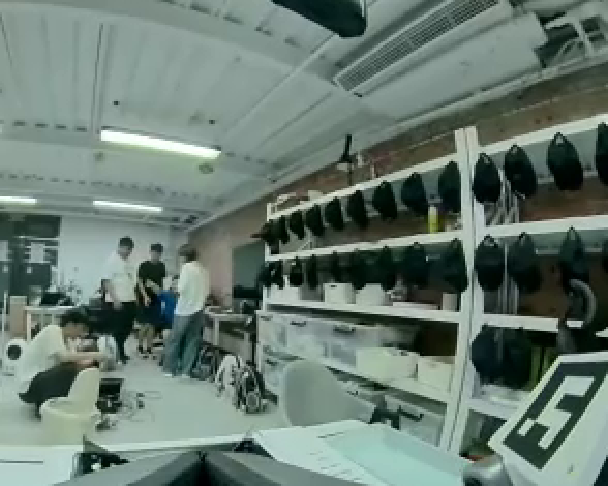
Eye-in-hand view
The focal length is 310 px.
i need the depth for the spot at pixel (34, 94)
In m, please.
around 2.234 m
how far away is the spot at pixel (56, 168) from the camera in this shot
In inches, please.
around 144.3 in
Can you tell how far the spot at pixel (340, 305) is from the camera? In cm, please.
around 240.5 cm
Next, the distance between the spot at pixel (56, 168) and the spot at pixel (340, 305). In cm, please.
around 433.4 cm
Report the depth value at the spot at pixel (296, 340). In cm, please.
around 260.4 cm
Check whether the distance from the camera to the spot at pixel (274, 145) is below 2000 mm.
no
